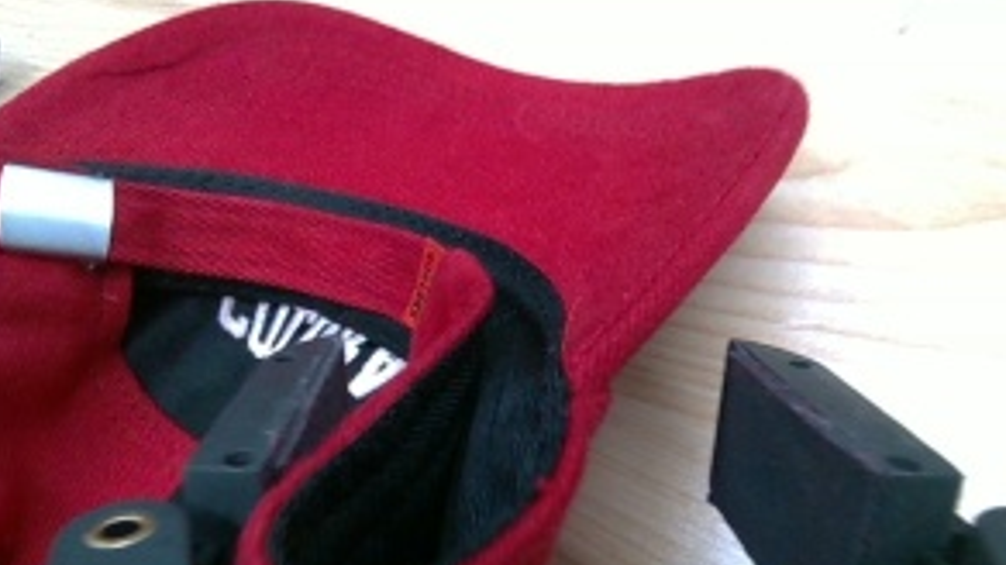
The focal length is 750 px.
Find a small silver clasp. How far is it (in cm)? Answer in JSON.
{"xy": [53, 211], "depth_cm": 15.9}
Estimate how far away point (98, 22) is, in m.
0.32
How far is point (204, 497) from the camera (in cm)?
7.1
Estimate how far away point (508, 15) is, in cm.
24.4
